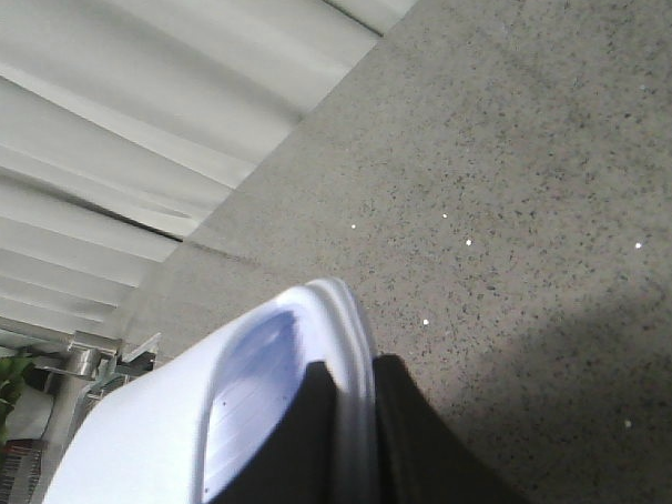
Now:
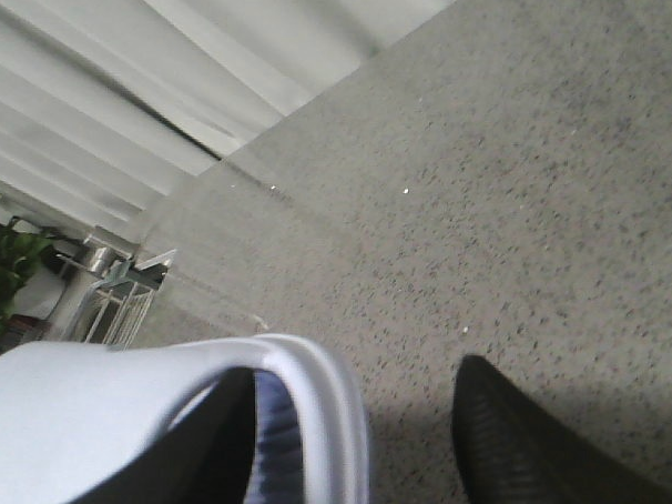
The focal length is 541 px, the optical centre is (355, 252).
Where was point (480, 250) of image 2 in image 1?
[422, 257]
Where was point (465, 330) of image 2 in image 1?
[425, 322]
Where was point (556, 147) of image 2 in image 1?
[458, 164]
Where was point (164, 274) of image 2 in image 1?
[153, 361]
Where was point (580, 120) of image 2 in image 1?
[470, 140]
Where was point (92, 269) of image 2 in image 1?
[81, 373]
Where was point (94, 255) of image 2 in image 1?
[80, 360]
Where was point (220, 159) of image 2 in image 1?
[181, 240]
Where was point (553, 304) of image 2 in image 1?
[483, 284]
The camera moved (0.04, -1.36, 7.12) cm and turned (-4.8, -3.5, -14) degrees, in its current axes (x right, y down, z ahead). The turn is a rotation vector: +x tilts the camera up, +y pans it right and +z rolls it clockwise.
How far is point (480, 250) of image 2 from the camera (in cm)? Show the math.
Same point in image 1: (422, 257)
Lens distortion: small
Without the rotation = (422, 257) rotated by (4.8, 3.5, 14) degrees = (458, 232)
Disparity in x = 458 − 480 = -22 px
Pixels from centre = 458 − 355 = 103 px
Depth = (focal length × move right − pixels from centre × move ahead) ÷ disparity = (541 × 0.04 − 103 × 7.12) ÷ (-22) = (21.64 − 733.36) ÷ (-22) = -711.72 ÷ (-22) = 32.4 cm
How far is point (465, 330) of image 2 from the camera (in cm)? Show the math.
Same point in image 1: (425, 322)
Lens distortion: small
Without the rotation = (425, 322) rotated by (4.8, 3.5, 14) degrees = (444, 296)
Disparity in y = 296 − 330 = -34 px
Pixels from centre = 296 − 252 = 44 px
Depth = (focal length × move down − pixels from centre × move ahead) ÷ disparity = (541 × (-1.36) − 44 × 7.12) ÷ (-34) = (-735.76 − 313.28) ÷ (-34) = -1049.04 ÷ (-34) = 30.9 cm
